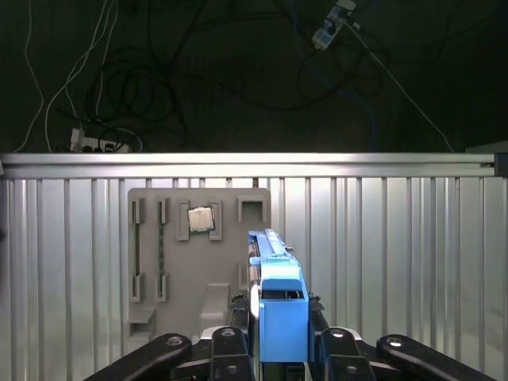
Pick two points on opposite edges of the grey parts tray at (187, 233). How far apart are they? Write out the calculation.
Physical size ~ 21.7 cm
Edges: (197, 334), (199, 188)
Size in the image = sqrt((199 - 197)**2 + (334 - 188)**2) = 146 px
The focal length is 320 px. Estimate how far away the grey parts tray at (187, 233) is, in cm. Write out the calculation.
Distance from the camera = focal length * physical size / size in the image = 320 * 21.7 / 146 = 47.6 cm
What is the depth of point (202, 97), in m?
1.269
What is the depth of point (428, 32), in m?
1.296
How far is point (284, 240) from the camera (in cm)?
47.5
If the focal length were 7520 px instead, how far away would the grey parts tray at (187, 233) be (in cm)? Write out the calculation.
Distance from the camera = focal length * physical size / size in the image = 7520 * 21.7 / 146 = 1117.7 cm
